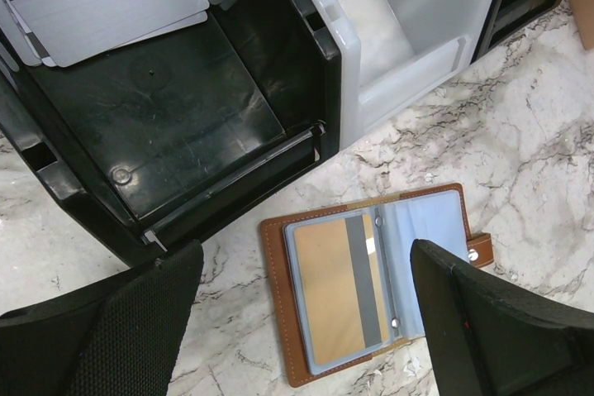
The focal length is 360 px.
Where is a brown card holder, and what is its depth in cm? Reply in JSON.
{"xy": [299, 376], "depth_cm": 21.8}
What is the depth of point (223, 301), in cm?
20.6
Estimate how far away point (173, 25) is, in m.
0.200
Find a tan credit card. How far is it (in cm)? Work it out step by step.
Location: (336, 245)
Edges: (331, 220), (353, 352)
Size in the image = sqrt((353 - 331)^2 + (352 - 220)^2) = 134 px
Real size: about 8.5 cm
Depth = focal length * real size / size in the image = 360 * 8.5 / 134 = 22.8 cm
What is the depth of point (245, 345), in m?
0.210
